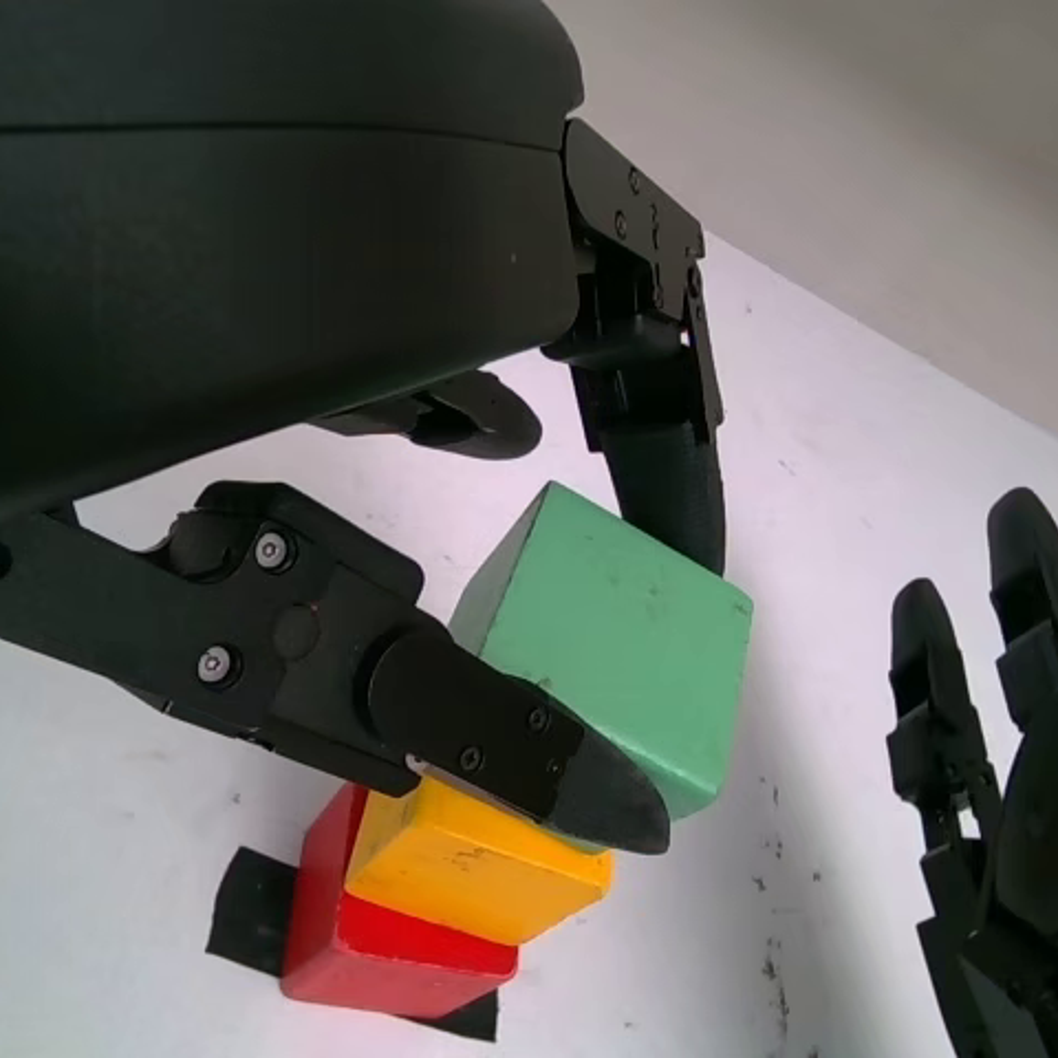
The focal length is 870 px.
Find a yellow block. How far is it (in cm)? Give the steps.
Pixel: (444, 858)
Edges: (361, 827), (589, 903)
Apparent size = sqrt((589 - 361)^2 + (903 - 827)^2) = 240 px
Actual size ≈ 5.3 cm
Distance = focal length * actual size / apparent size = 870 * 5.3 / 240 = 19.2 cm
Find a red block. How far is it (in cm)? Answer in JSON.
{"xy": [364, 957], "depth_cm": 19.7}
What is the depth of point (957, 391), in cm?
56.4
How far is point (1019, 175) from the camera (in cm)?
55.3
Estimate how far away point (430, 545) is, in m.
0.329
